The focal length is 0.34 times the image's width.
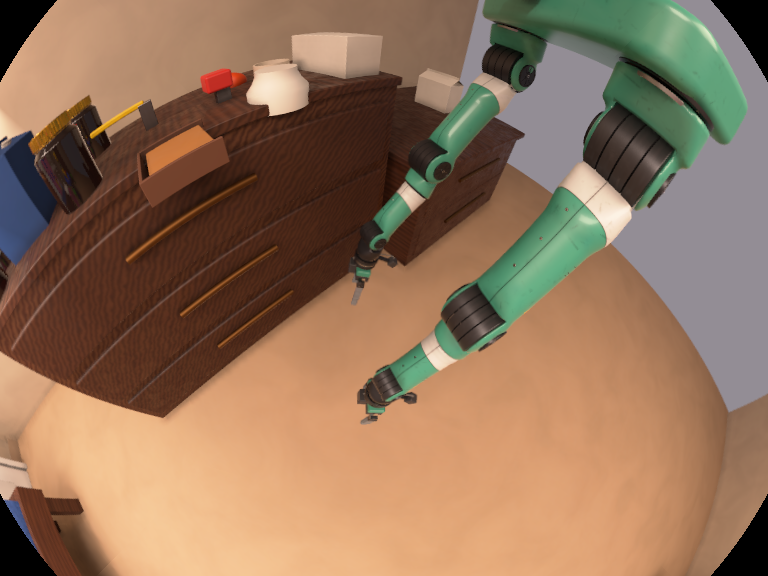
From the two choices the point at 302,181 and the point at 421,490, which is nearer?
the point at 302,181

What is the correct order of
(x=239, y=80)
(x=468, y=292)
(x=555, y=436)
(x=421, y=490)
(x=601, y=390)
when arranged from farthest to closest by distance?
(x=601, y=390)
(x=555, y=436)
(x=421, y=490)
(x=239, y=80)
(x=468, y=292)

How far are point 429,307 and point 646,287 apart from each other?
2.181 meters

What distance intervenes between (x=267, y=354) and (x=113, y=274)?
2.419ft

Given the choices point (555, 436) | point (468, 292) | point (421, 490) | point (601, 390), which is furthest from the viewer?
point (601, 390)

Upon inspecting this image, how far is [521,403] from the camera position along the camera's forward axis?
39.27 inches

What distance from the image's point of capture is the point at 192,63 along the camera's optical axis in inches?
22.73

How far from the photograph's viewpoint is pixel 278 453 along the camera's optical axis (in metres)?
0.812

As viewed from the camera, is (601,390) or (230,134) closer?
(230,134)

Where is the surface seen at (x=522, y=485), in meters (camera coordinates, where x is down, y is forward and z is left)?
(0.849, 0.791, -0.595)

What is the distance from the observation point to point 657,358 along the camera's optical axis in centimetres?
115.5

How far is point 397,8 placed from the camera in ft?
3.076

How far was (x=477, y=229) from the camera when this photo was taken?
154.7 centimetres

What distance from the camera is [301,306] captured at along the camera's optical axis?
1144 mm

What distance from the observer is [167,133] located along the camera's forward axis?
0.371 metres

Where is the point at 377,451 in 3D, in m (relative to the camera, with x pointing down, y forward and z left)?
(0.620, 0.863, 0.025)

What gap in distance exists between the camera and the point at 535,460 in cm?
85.2

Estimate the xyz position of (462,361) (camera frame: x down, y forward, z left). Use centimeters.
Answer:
(32.3, 109.0, -34.5)

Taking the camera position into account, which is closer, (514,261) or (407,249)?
(514,261)

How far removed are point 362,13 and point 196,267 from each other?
1.529 meters

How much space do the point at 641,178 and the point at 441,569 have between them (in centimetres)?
129.4

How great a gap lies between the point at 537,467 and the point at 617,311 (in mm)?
1263

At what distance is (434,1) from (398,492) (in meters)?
2.751
